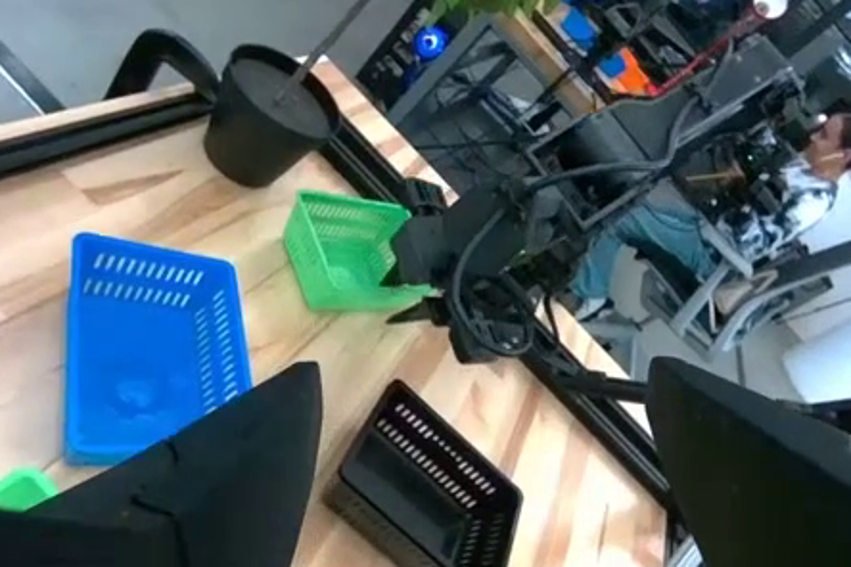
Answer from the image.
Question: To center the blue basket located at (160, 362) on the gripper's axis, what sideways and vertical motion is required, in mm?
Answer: left by 209, down by 158

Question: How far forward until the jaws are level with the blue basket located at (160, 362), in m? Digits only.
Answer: 0.313

